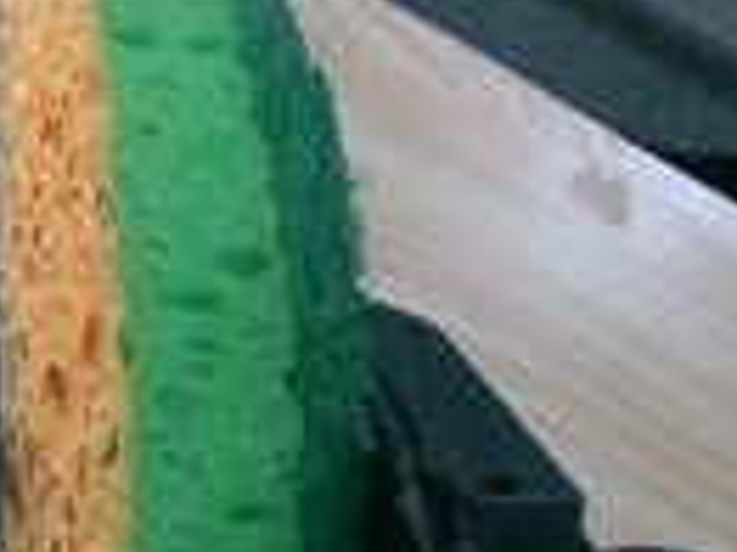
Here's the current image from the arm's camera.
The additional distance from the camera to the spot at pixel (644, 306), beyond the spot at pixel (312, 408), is 14.6 inches.
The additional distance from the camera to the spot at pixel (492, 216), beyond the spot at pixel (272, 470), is 14.1 inches.
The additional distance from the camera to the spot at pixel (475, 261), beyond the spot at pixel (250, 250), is 13.5 inches.
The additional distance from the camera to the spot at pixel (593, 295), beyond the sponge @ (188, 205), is 14.2 inches.
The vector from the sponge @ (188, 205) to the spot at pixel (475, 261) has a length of 13.6 inches.
